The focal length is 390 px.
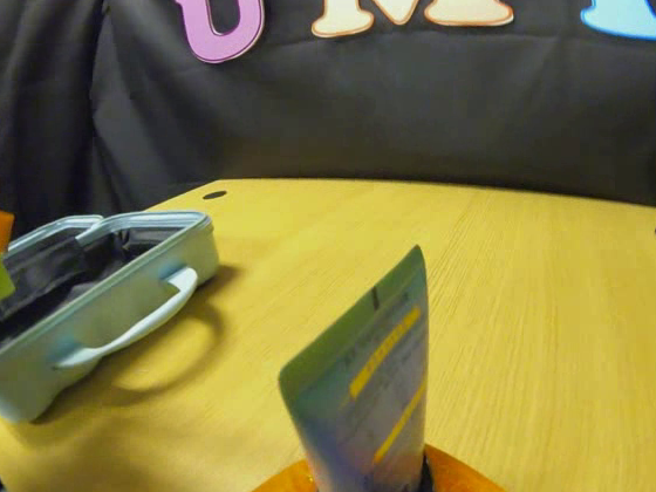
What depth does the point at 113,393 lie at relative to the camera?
27.1 centimetres

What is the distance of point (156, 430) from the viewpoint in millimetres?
229

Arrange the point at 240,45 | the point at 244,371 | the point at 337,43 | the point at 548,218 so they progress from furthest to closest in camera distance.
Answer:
the point at 240,45 > the point at 337,43 > the point at 548,218 > the point at 244,371

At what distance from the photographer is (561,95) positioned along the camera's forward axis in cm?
51.9

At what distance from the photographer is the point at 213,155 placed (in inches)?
36.29

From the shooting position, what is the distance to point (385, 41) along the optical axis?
61.3 cm

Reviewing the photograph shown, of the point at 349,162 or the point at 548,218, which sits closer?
the point at 548,218

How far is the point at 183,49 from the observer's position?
0.797 meters

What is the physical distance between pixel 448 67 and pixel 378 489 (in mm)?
706

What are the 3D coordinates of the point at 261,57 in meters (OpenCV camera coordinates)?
(-0.157, -0.472, 0.729)

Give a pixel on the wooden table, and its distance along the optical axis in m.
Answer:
(620, 360), 0.218 m

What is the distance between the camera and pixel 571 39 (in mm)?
465

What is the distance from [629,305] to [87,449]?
50.8 centimetres

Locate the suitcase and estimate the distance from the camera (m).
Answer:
(81, 326), 0.269 m

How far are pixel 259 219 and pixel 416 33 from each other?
1.583 feet

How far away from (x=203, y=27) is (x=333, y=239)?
28.56 inches

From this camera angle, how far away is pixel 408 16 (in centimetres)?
57.0

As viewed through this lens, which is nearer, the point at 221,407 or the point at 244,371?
the point at 221,407

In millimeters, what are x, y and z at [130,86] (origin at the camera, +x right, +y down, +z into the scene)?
(-604, -558, 926)
